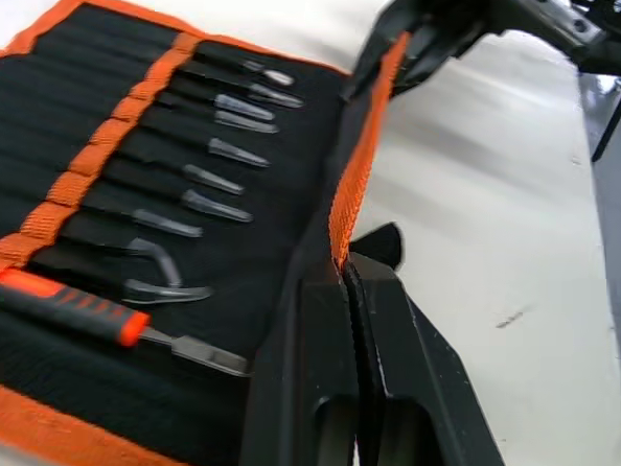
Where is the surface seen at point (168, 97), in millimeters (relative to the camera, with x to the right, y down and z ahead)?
(-66, -63, 188)

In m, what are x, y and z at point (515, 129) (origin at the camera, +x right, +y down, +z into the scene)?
(0.125, -0.063, 0.249)

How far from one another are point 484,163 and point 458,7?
0.079m

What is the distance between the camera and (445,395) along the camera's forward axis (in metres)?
0.058

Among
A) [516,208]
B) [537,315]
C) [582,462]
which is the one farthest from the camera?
[516,208]

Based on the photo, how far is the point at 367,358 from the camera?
60 millimetres

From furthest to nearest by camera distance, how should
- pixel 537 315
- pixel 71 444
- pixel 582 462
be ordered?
pixel 537 315 > pixel 582 462 > pixel 71 444

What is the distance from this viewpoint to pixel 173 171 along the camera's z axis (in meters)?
0.163

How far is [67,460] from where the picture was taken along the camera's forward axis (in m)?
0.099

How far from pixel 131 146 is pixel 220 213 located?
0.048 metres

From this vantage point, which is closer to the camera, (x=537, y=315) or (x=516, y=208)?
(x=537, y=315)

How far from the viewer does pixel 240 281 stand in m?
0.140

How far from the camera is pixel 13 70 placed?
17.9 centimetres

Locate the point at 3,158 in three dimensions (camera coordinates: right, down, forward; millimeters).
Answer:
(-114, -28, 149)

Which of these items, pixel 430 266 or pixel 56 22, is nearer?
pixel 430 266

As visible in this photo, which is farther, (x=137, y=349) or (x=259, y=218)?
(x=259, y=218)

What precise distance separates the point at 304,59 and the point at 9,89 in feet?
0.479

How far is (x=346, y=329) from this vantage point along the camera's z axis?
0.065m

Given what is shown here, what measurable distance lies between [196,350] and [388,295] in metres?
0.072

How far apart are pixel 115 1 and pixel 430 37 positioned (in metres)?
0.180

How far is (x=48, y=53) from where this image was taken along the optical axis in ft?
0.622

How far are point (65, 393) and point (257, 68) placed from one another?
0.173 meters

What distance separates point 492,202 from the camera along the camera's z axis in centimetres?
20.2
